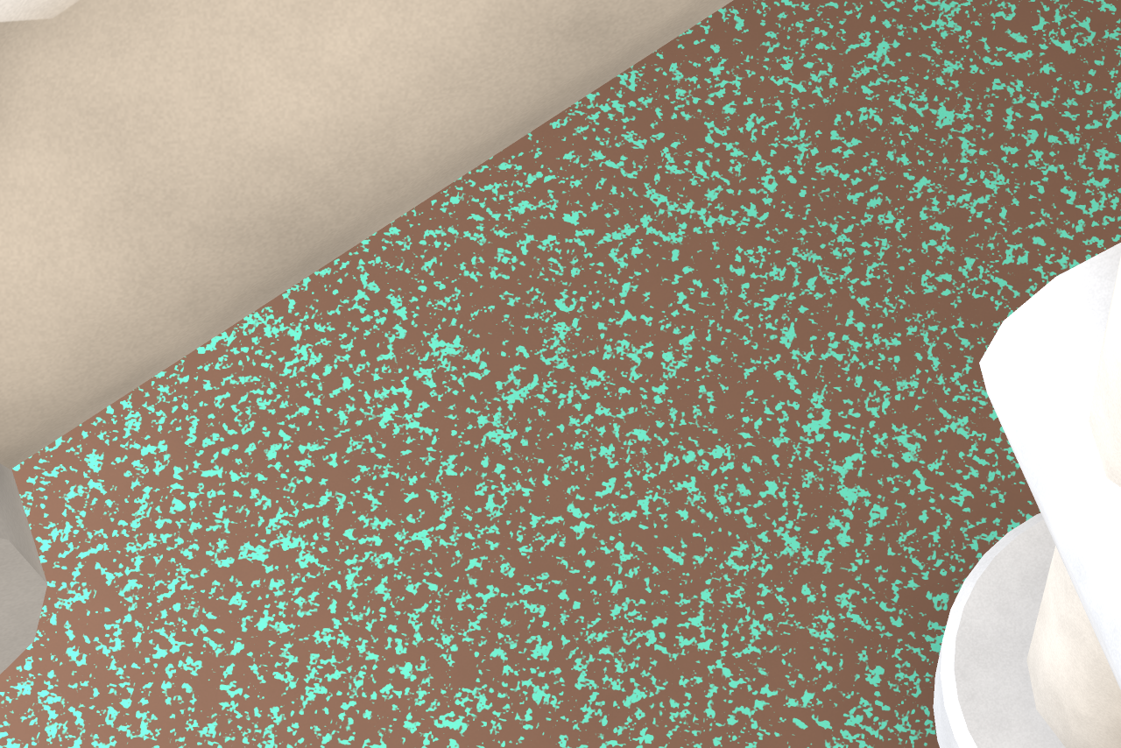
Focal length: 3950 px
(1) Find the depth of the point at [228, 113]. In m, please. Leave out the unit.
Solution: 0.70
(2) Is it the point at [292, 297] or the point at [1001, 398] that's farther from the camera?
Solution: point at [292, 297]
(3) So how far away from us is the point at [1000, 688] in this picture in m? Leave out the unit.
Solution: 1.25
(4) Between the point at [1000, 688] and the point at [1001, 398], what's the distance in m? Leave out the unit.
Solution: 0.15
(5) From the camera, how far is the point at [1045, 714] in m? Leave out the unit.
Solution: 1.24
